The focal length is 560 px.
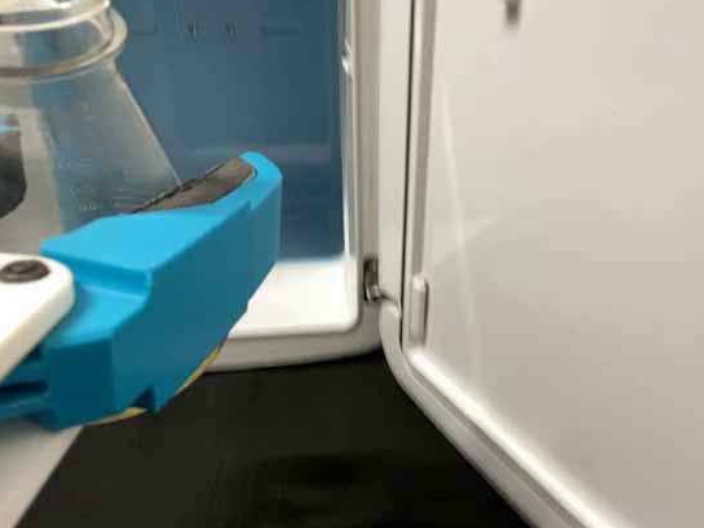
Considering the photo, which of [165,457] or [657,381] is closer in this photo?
[657,381]

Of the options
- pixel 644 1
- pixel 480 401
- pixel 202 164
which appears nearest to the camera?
pixel 644 1

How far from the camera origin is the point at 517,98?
22.0 centimetres

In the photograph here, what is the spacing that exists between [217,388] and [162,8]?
1.010 ft

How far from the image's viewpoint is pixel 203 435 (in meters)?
0.333

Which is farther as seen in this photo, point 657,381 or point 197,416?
point 197,416

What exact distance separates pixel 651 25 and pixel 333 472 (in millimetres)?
250

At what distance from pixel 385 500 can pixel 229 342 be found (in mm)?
145

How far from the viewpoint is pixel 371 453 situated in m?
0.317

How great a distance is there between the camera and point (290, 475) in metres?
0.306

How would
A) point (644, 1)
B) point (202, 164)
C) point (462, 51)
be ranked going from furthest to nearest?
1. point (202, 164)
2. point (462, 51)
3. point (644, 1)

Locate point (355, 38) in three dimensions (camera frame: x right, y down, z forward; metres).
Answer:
(0.002, -0.117, 0.295)

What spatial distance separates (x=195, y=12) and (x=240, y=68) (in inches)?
2.10

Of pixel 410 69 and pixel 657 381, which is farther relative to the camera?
pixel 410 69

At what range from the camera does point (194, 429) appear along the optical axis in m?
0.337

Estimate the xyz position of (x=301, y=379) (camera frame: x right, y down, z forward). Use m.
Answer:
(-0.033, 0.076, 0.373)

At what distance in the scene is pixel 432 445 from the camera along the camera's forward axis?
0.322 metres

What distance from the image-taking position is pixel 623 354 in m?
0.202

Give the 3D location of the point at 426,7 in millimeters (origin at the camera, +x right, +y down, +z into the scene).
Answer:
(33, -113, 250)

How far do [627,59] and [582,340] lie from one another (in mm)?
103

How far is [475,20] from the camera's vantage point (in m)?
0.230

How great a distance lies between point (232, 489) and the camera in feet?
0.982

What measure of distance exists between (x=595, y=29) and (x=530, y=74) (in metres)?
0.031
